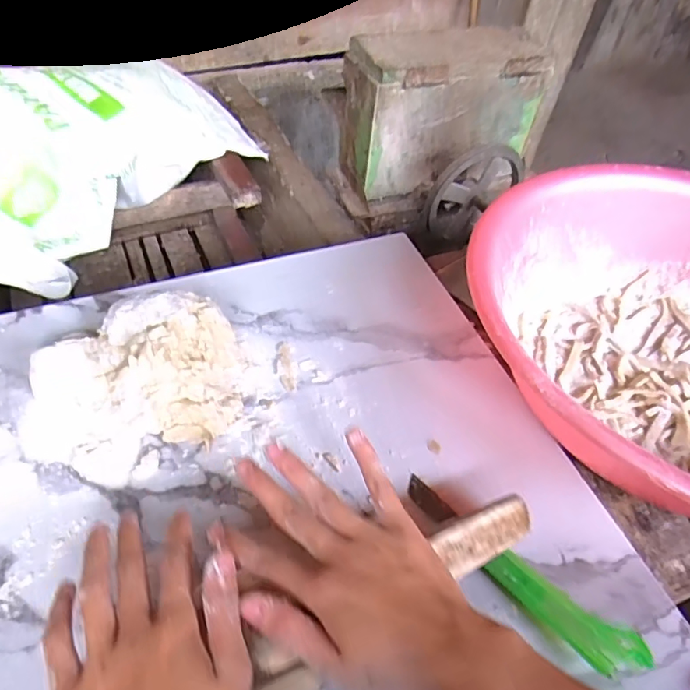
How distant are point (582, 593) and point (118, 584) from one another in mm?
314

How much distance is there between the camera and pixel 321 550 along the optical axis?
0.330 metres

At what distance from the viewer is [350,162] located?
3.237 ft

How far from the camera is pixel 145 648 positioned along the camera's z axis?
287mm

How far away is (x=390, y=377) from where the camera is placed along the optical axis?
503 millimetres

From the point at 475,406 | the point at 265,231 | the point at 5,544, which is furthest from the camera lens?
the point at 265,231

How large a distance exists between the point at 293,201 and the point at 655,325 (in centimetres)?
72.7

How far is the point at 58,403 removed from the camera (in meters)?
0.449

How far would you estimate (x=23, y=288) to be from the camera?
0.793m

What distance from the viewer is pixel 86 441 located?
1.435 ft

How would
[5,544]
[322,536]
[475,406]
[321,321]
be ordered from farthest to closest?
[321,321] → [475,406] → [5,544] → [322,536]

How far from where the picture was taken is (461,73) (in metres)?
0.872

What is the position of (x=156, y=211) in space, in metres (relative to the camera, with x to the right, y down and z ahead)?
(-0.381, -0.270, 1.081)

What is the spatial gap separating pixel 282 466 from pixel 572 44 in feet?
5.998

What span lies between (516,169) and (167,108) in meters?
0.631

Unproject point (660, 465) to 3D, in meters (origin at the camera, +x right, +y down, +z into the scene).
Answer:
(0.196, 0.075, 0.333)

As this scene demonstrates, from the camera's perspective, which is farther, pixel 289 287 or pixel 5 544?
pixel 289 287

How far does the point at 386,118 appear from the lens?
87.5 cm

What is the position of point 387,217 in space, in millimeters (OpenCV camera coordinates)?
(78, -234, 983)

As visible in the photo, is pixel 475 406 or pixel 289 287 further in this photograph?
pixel 289 287

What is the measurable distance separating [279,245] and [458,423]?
2.776 ft

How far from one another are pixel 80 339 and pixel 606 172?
1.812ft

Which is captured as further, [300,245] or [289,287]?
[300,245]
